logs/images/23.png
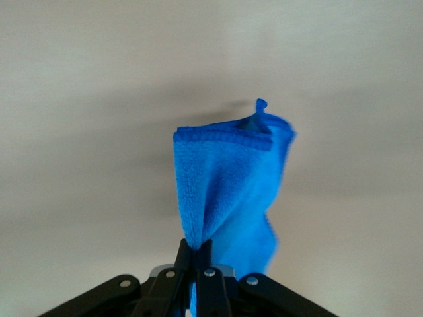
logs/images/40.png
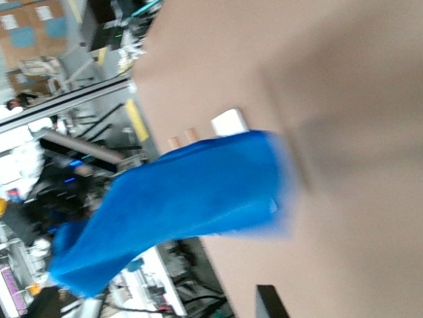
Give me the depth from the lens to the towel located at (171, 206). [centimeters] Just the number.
29

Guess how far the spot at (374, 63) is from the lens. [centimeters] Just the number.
49

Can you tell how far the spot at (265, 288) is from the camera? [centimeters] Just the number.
15

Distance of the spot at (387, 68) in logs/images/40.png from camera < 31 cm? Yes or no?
No.

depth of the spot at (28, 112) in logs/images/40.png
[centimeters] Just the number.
121

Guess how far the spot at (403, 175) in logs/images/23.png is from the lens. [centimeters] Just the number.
34

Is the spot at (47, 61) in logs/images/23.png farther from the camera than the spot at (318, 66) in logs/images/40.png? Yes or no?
No.

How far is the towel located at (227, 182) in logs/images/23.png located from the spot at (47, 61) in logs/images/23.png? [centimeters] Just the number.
34

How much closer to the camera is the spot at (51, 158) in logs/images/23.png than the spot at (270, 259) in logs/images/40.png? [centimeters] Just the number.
55

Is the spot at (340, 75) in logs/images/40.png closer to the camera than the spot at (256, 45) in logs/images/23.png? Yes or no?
No.

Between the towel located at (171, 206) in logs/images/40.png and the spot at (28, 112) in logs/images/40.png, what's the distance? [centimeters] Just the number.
111

